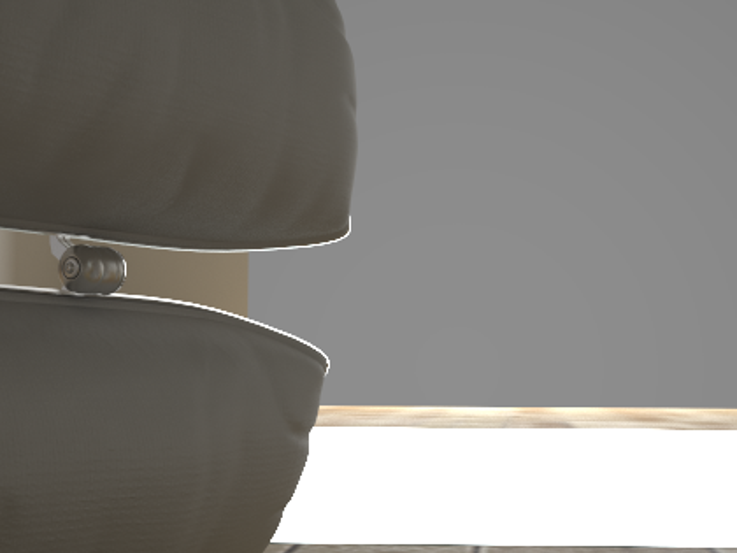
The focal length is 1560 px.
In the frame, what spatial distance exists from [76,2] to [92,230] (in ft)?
0.44

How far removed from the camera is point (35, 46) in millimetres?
524

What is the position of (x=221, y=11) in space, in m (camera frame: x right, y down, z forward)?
(-0.06, -0.10, 0.61)

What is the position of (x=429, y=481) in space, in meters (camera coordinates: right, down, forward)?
(0.07, 0.22, 1.67)

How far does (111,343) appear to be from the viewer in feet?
2.04

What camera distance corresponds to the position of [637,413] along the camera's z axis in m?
5.08

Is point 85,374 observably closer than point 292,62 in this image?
Yes

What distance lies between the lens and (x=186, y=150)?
1.98ft

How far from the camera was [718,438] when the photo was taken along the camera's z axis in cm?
295

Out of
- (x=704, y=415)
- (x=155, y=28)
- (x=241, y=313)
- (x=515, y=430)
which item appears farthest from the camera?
(x=241, y=313)

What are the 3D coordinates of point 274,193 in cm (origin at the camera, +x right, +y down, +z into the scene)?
(-4, -4, 67)

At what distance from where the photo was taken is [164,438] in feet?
2.00

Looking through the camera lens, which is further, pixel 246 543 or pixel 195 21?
pixel 246 543

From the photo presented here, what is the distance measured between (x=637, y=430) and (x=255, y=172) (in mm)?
2790

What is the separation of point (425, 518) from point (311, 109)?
63cm

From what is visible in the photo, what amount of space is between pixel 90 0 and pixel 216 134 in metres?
0.08

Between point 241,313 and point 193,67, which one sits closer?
point 193,67

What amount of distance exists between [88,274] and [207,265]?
5.58 metres

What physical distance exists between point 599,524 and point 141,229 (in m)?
0.63

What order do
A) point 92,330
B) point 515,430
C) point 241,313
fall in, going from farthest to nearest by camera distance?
point 241,313
point 515,430
point 92,330

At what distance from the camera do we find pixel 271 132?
25.2 inches

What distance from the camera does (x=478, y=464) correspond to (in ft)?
6.62

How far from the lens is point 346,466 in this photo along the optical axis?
1.97 meters
